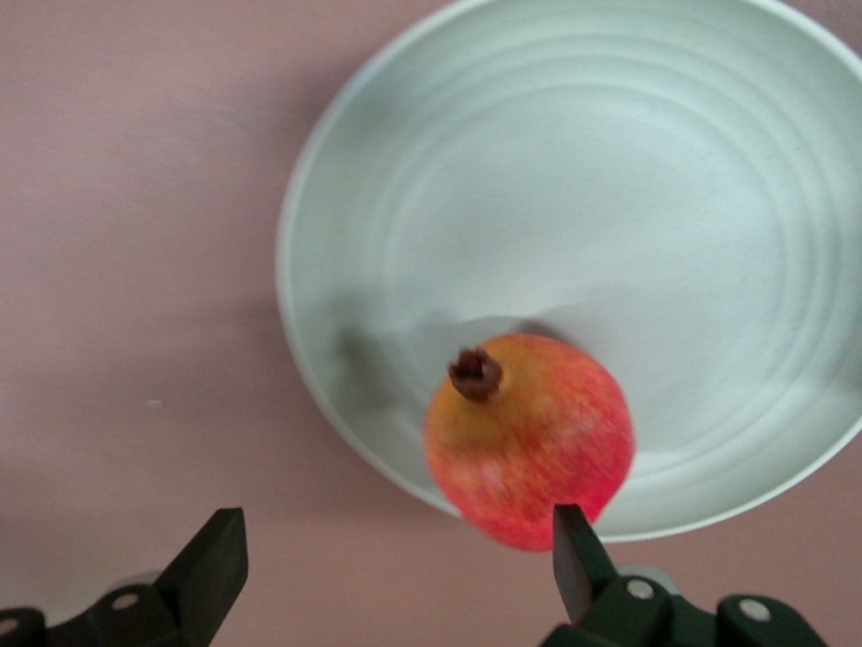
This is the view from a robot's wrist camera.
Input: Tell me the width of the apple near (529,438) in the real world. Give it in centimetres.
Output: 7.2 centimetres
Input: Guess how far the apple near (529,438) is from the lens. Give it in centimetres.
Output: 17.8 centimetres
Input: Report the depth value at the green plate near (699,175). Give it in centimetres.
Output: 18.0 centimetres
